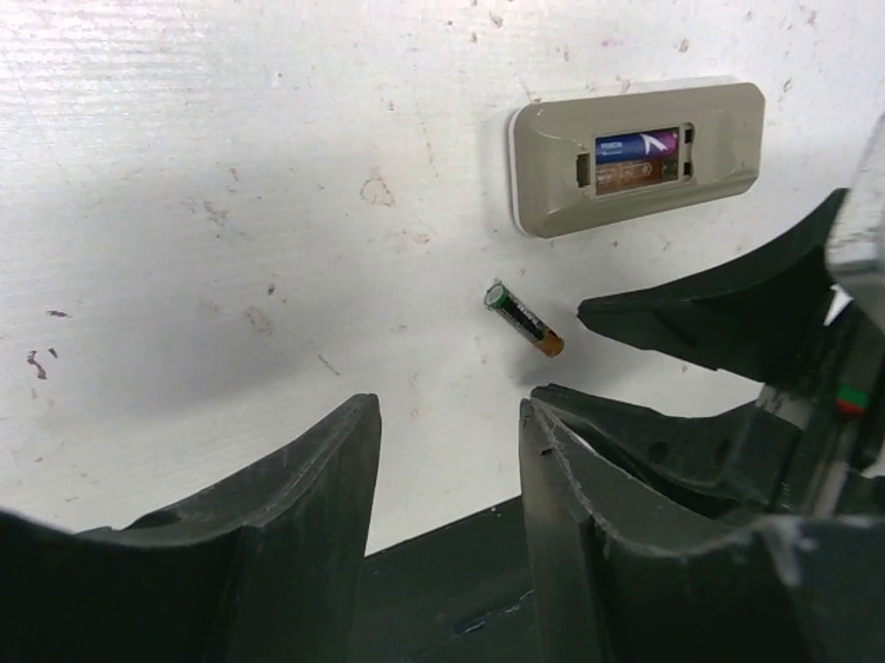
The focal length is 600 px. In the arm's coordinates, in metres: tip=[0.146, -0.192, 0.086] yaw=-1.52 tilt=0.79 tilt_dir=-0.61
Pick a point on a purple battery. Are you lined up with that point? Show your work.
Purple battery: at (653, 144)
Going straight down, the gripper lands at: (339, 330)
Error right in the image ≈ 0.123 m
Error up in the image ≈ 0.065 m
Image right, in the arm's axes = (cos(yaw), sin(yaw)) = (cos(-1.52), sin(-1.52)) = (0.051, -0.999)
Image up, in the arm's axes = (-sin(yaw), cos(yaw)) = (0.999, 0.051)
Move = error right × image right + error up × image up = 0.123 × (0.051, -0.999) + 0.065 × (0.999, 0.051) = (0.071, -0.120) m
New position = tip + move = (0.146, -0.192) + (0.071, -0.120) = (0.217, -0.312) m
Length of the move = √(0.071² + (-0.120)²) = 0.139 m
Lined up (within 0.02 m)? 0.139 ≥ 0.02, so no
